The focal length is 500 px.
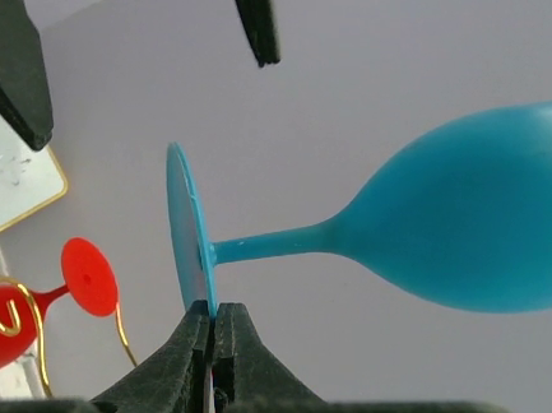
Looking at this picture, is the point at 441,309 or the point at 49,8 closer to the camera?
the point at 441,309

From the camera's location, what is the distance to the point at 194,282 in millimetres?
151

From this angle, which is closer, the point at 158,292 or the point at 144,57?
the point at 158,292

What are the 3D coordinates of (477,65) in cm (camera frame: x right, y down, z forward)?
(27.8, -19.4, 73.0)

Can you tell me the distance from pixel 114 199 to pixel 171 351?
0.720 m

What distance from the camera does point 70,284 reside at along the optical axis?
1.280 feet

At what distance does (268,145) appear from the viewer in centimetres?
76.1

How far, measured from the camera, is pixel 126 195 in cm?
77.7

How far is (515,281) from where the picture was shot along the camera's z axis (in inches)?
6.41

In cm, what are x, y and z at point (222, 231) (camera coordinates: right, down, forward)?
(-8.1, 3.8, 75.5)

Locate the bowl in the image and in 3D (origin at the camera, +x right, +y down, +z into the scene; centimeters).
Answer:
(505, 223), at (7.1, 0.6, 15.9)

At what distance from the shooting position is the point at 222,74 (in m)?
0.785

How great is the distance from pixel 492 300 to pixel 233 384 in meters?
0.117

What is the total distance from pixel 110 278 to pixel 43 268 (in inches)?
15.39

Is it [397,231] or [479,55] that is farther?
[479,55]

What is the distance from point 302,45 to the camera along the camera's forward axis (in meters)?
0.766

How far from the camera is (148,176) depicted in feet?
2.552

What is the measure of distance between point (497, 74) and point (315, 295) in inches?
15.64
